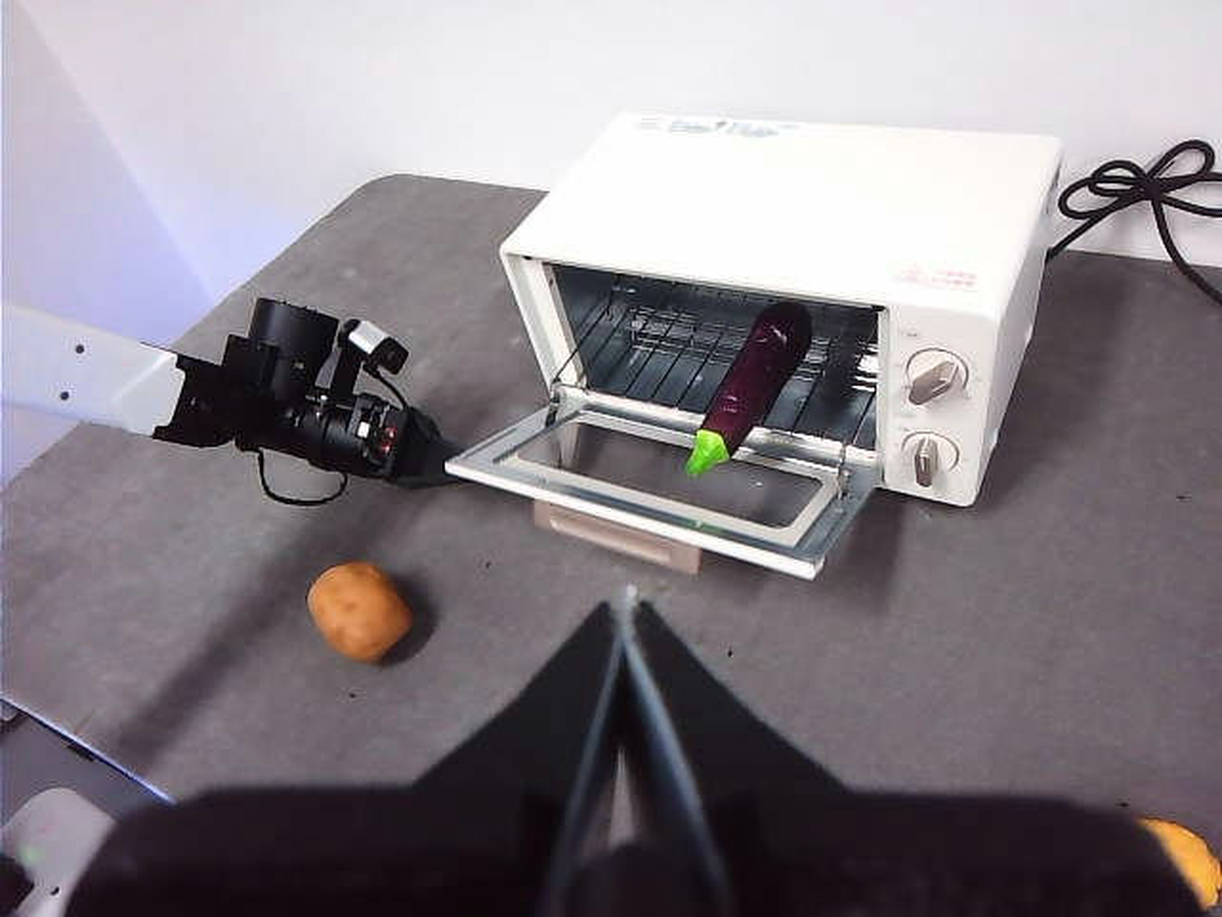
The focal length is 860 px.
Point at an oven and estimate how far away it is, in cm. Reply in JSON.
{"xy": [841, 211], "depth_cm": 59.7}
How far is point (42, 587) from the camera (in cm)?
77.1
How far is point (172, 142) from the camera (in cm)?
140.5
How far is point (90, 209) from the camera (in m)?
1.501
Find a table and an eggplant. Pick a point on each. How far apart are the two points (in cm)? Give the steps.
Table: pixel (1033, 612), depth ≈ 58.9 cm
Eggplant: pixel (755, 379), depth ≈ 62.4 cm
Gap across the image ≈ 24.6 cm
Depth gap = 62.4 - 58.9 = 3.5 cm
Total distance = √(gap across the image² + depth gap²) = √(24.6² + 3.5²) = 24.8 cm
